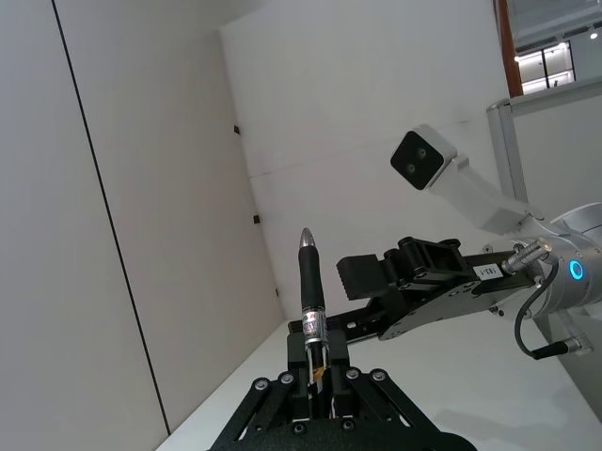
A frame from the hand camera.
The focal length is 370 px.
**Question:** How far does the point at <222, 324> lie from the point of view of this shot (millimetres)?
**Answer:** About 662 millimetres

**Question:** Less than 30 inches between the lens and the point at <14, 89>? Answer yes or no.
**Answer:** Yes

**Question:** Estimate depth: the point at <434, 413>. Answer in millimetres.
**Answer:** About 438 millimetres

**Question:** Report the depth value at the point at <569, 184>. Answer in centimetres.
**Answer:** About 66.0 centimetres

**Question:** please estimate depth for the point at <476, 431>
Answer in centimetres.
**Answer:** About 39.3 centimetres

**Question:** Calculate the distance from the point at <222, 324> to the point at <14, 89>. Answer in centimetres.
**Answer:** About 45.4 centimetres

